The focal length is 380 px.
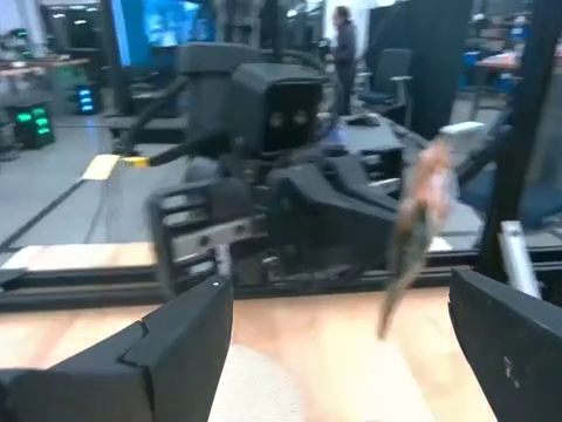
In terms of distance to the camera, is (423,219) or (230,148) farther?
(230,148)

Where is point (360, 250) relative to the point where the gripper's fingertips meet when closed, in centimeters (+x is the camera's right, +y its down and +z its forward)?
(2.3, -0.1, 7.6)

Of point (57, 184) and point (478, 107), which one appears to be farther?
point (478, 107)

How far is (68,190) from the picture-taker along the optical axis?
3209mm

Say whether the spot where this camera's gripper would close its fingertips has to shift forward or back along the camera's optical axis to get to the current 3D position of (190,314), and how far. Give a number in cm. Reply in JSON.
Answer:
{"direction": "back", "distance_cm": 3.0}

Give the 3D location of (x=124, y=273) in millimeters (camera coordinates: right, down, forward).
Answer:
(-224, 90, 556)

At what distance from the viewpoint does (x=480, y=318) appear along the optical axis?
0.086 m

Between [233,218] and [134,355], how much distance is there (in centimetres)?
14.3

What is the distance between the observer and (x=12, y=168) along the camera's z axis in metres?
3.718

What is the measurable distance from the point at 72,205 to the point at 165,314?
3206 millimetres

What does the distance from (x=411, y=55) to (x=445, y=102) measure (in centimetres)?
70.0

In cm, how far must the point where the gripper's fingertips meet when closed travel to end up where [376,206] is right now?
8.2

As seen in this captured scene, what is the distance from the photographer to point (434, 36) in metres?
3.867

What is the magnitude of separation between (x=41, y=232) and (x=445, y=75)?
382.8cm

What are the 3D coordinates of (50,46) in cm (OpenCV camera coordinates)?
(-278.7, -199.8, 475.3)

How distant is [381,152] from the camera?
267mm

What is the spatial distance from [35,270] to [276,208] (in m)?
0.514

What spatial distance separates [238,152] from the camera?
0.778 ft

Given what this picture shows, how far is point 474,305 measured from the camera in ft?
0.290

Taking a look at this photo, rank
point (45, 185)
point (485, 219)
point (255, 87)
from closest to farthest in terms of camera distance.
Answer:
point (255, 87) < point (485, 219) < point (45, 185)

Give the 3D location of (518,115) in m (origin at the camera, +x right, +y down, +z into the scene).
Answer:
(0.303, -0.122, 0.465)

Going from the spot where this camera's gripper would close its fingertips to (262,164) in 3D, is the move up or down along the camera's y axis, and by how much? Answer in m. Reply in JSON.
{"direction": "up", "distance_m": 0.047}

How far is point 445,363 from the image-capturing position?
41.3cm

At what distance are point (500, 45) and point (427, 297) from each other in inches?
193.17

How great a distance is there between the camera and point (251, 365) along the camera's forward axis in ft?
1.350

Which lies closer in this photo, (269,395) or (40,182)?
(269,395)

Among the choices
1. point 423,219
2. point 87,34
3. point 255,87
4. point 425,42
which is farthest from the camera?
point 87,34
